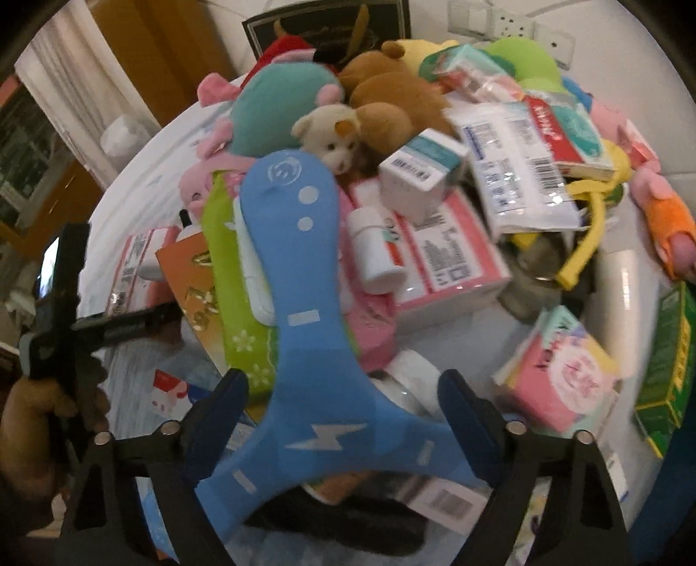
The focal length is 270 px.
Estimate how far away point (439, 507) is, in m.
0.121
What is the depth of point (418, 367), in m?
0.148
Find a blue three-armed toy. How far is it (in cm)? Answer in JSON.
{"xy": [304, 304], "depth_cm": 13.1}
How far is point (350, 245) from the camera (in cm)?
16.5
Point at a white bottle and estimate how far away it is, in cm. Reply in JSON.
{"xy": [373, 248], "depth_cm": 14.9}
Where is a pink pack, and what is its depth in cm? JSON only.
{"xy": [448, 257], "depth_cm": 16.3}
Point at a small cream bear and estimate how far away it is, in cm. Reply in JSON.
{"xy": [330, 135], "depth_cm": 16.8}
